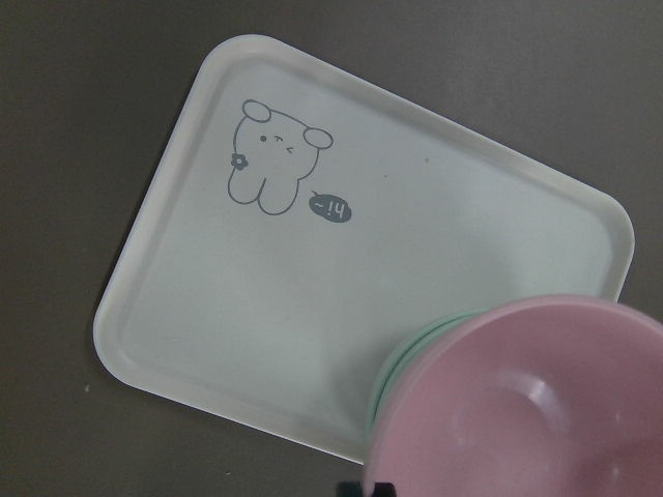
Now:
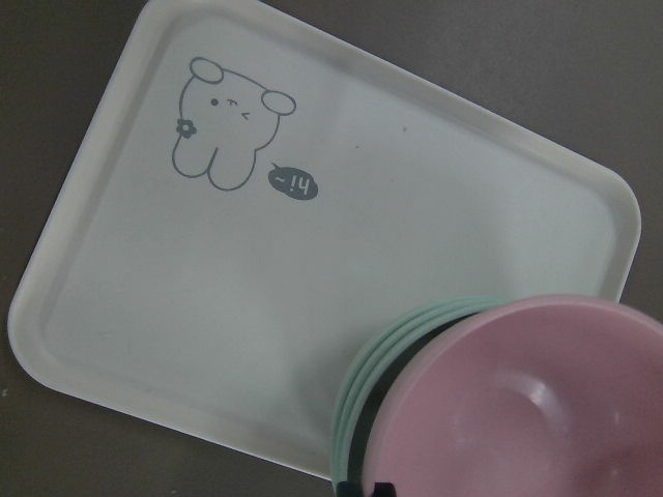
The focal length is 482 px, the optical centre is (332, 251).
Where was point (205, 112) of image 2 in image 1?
[255, 147]
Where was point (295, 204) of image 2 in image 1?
[332, 226]
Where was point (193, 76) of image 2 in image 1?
[245, 116]
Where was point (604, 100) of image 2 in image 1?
[602, 132]
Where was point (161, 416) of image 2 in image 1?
[218, 408]
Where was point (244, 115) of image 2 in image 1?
[289, 149]
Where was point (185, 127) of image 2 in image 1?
[239, 161]
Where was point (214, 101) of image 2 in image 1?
[263, 138]
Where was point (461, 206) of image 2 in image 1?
[475, 227]
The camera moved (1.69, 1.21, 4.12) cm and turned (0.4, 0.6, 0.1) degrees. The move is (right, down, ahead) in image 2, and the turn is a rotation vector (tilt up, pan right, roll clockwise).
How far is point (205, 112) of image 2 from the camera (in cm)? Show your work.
In image 1: (255, 147)
Lens distortion: small
With the camera's turn undone = (255, 147) rotated by (-0.4, -0.6, -0.1) degrees = (250, 150)
Disparity in x = 250 - 205 = 45 px
Pixels from centre = 250 - 332 = -82 px
Depth = (focal length * move right - pixels from centre * move ahead) / disparity = (482 * 1.69 - (-82) * 4.12) / 45 = (814.58 - (-337.84)) / 45 = 1152.42 / 45 = 25.6 cm
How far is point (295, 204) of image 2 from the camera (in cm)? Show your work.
In image 1: (332, 226)
Lens distortion: small
With the camera's turn undone = (332, 226) rotated by (-0.4, -0.6, -0.1) degrees = (327, 229)
Disparity in x = 327 - 295 = 32 px
Pixels from centre = 327 - 332 = -5 px
Depth = (focal length * move right - pixels from centre * move ahead) / disparity = (482 * 1.69 - (-5) * 4.12) / 32 = (814.58 - (-20.6)) / 32 = 835.18 / 32 = 26.1 cm
